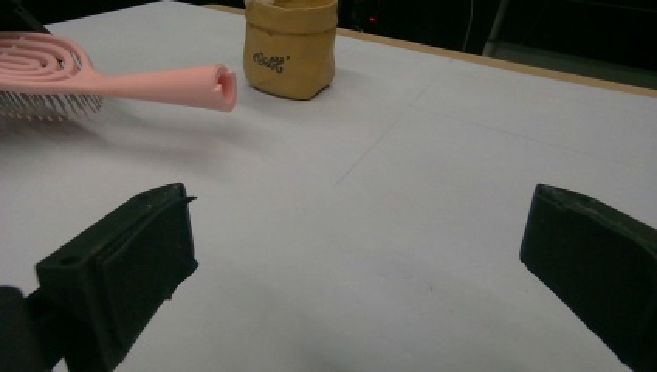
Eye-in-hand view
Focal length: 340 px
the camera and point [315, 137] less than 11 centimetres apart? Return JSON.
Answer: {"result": false}
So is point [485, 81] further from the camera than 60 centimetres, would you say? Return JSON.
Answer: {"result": false}
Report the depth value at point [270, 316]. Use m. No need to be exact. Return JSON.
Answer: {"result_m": 0.14}
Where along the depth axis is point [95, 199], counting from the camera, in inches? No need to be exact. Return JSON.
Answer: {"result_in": 8}
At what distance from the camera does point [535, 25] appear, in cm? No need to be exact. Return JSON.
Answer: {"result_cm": 139}
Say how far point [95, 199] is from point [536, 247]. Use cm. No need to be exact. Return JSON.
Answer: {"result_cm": 22}
